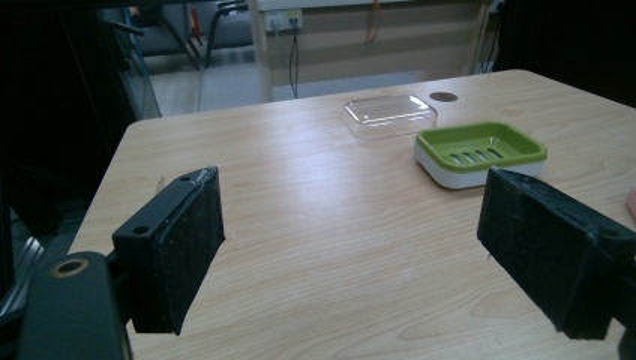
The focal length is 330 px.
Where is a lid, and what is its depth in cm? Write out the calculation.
Pixel: (390, 114)
Opposite edges: (343, 122), (435, 110)
Apparent size = sqrt((435 - 343)^2 + (122 - 110)^2) = 93 px
Real size ≈ 13.9 cm
Distance = focal length * real size / apparent size = 330 * 13.9 / 93 = 49.3 cm
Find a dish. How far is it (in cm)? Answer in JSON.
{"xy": [480, 152], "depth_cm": 39.7}
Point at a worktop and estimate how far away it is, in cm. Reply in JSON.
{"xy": [315, 225], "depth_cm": 32.5}
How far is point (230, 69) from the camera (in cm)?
300.2
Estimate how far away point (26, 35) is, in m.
1.012
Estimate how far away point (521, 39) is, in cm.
123.9
